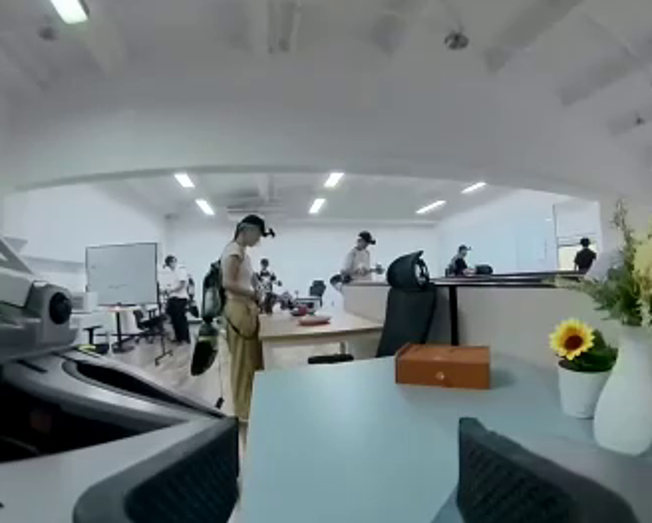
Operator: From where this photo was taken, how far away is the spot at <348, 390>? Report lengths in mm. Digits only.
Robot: 710
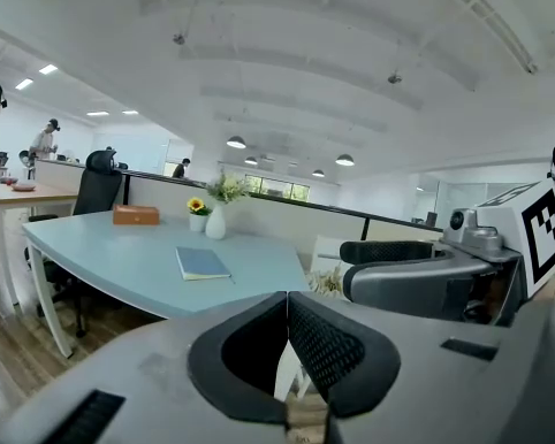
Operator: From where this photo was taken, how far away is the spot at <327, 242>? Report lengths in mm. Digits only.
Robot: 1011
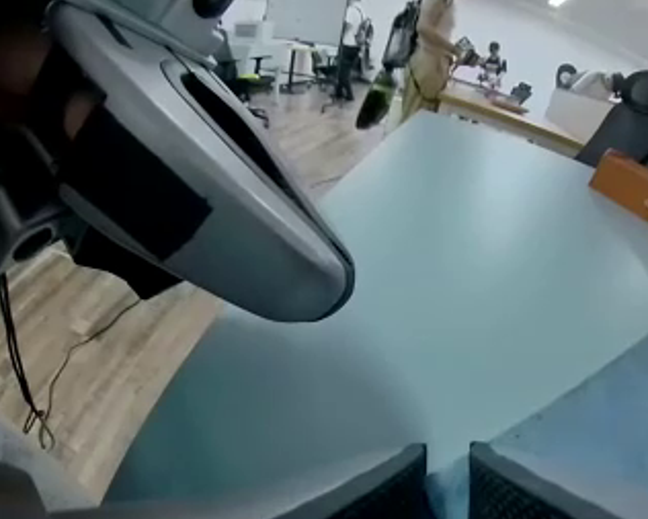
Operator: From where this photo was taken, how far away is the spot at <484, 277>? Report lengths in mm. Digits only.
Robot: 188
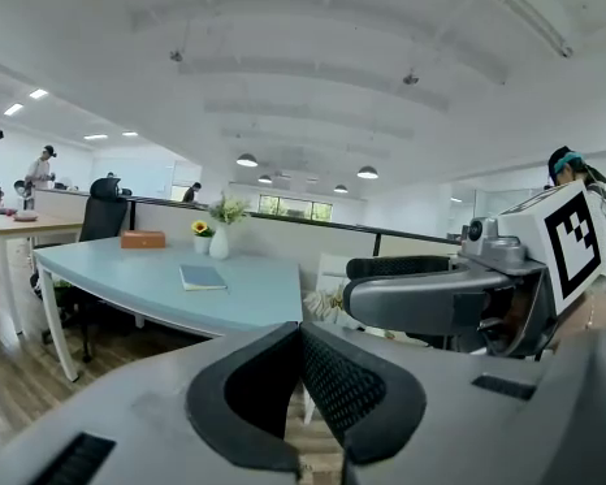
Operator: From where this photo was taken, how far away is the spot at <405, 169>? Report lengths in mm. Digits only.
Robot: 4575
